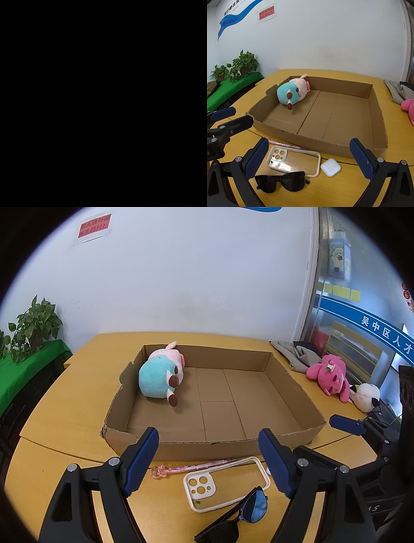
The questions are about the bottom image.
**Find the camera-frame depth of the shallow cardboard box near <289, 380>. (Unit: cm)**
Approx. 40.4 cm

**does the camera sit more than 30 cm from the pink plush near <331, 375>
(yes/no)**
Yes

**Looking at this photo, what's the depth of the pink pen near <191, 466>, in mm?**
Approx. 235 mm

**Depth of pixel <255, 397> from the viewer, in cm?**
Approx. 42.2 cm

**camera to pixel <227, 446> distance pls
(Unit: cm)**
Approx. 22.2 cm

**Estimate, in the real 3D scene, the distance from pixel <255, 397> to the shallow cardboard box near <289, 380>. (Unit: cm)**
Approx. 11.2 cm

